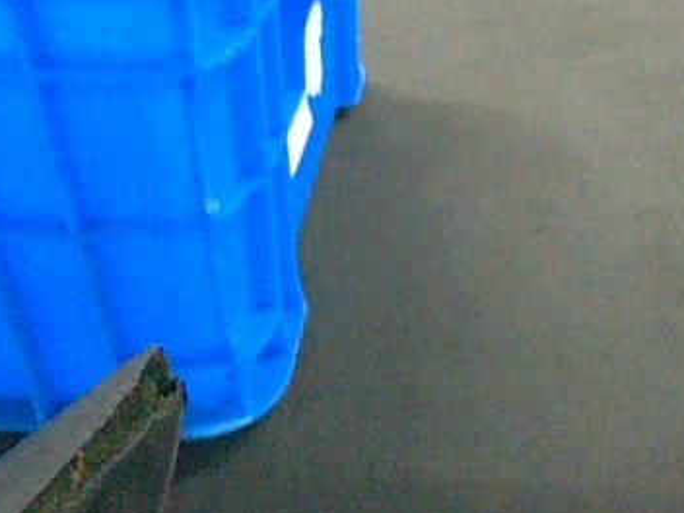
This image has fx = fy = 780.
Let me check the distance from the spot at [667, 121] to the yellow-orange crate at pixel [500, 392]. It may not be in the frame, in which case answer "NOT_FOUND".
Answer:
NOT_FOUND
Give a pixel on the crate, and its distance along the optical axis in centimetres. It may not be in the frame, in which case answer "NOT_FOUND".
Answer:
[24, 103], 20.7 centimetres
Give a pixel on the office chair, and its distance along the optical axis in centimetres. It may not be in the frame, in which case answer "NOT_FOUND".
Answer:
NOT_FOUND
